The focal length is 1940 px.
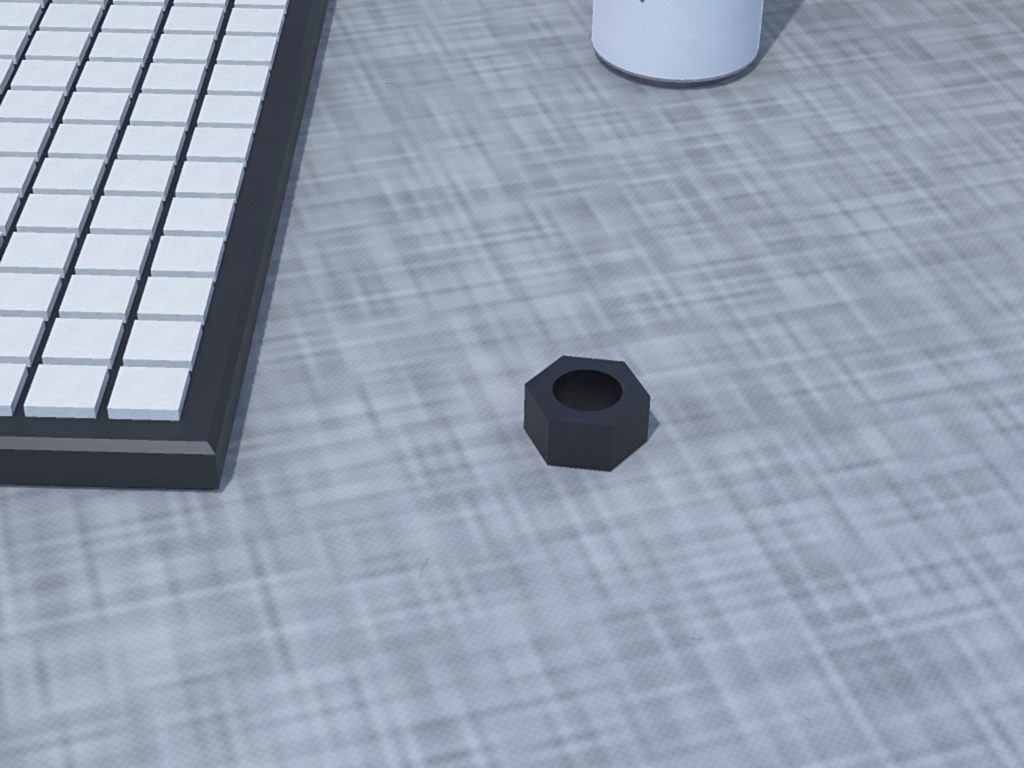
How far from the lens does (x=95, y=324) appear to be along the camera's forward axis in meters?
0.466

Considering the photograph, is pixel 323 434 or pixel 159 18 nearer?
pixel 323 434

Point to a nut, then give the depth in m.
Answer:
(586,413), 0.447 m

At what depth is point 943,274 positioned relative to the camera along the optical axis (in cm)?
52.1

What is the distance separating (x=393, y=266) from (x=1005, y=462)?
0.552 ft

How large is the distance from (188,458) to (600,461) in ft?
0.308

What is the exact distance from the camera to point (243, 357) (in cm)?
47.4

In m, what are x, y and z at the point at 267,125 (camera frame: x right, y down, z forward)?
(-0.069, -0.073, 0.552)

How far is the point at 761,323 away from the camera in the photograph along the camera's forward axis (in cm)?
50.1

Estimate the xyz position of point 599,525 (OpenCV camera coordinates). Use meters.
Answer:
(0.020, 0.032, 0.436)

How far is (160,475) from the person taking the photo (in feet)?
1.440

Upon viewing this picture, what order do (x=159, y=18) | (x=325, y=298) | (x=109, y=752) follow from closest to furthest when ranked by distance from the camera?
(x=109, y=752) → (x=325, y=298) → (x=159, y=18)

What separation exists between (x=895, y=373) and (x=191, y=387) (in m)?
0.173

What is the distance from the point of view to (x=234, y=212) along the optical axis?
1.686ft

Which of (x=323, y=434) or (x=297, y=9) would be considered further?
(x=297, y=9)

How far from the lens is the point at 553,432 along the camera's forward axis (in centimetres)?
44.6

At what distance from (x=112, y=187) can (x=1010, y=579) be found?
0.253 m

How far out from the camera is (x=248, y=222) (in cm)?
51.0
